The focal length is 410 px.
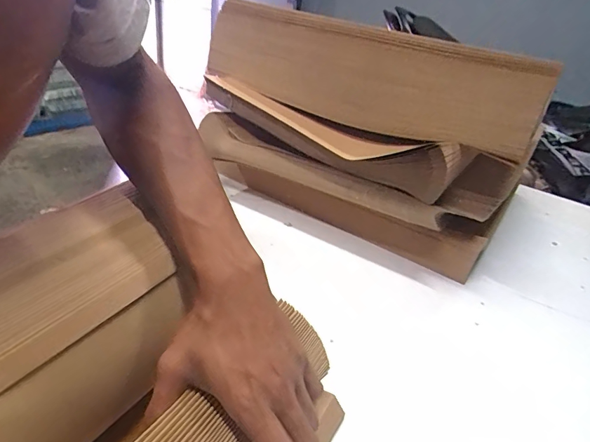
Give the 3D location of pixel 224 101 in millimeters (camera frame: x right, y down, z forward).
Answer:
(-112, -190, 652)

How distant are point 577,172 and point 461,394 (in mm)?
1360

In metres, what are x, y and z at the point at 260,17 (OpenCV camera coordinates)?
(-0.055, -0.322, 0.648)

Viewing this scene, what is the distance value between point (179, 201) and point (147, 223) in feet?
0.171

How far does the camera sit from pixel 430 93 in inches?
20.73

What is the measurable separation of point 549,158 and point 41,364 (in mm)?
1785

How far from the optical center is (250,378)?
0.925 ft

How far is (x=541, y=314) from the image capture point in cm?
55.3

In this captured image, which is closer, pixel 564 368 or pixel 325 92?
pixel 564 368

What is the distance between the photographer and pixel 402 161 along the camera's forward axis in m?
0.520

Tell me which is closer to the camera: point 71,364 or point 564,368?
point 71,364

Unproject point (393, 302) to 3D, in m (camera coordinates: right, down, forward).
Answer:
(0.140, 0.116, 0.590)

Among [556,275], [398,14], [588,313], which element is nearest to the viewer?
[588,313]

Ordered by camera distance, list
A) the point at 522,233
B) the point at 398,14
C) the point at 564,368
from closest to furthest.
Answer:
the point at 564,368 → the point at 522,233 → the point at 398,14

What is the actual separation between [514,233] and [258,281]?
1.904ft

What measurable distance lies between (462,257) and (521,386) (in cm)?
17.7

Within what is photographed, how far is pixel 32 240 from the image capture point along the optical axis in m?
0.305

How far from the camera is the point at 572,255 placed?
2.228ft

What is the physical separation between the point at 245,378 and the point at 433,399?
33.1 centimetres

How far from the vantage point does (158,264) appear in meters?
0.330

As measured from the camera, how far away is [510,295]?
0.575 meters

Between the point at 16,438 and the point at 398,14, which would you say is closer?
the point at 16,438

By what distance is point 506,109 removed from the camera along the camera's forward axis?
487mm
